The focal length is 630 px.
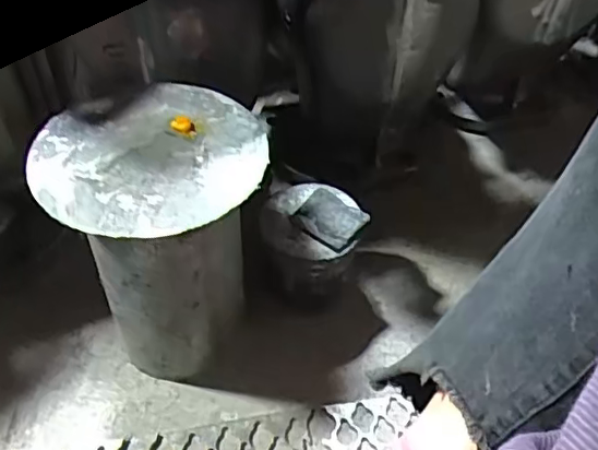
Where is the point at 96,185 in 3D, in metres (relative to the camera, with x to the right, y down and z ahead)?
(-0.128, -0.025, 0.399)

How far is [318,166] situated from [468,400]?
359mm

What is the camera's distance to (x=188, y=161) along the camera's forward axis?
41.8cm

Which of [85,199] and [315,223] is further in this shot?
[315,223]

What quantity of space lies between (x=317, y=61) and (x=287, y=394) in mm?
300

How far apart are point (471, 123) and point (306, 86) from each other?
0.785 feet

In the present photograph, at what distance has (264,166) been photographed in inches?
16.47

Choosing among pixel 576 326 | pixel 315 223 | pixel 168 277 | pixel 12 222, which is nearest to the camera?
pixel 576 326

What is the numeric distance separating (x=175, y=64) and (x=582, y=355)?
374 millimetres

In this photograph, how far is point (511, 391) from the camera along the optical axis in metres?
0.347

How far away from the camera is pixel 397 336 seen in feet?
1.887

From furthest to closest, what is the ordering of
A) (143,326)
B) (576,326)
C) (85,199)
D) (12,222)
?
(12,222), (143,326), (85,199), (576,326)

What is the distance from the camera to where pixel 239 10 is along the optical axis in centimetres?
55.0

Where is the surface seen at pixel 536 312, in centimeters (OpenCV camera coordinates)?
(12.8, 4.7, 34.0)

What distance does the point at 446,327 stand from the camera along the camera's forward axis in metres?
0.392

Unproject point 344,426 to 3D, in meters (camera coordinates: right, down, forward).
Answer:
(0.037, 0.165, 0.517)

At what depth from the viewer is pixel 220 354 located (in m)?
0.525

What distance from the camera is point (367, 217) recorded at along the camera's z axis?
1.764 ft

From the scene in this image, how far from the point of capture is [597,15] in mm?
674

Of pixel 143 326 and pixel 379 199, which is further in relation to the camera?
pixel 379 199

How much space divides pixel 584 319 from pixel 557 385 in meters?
0.039

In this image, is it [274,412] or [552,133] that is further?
[552,133]

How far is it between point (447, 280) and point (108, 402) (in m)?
0.332
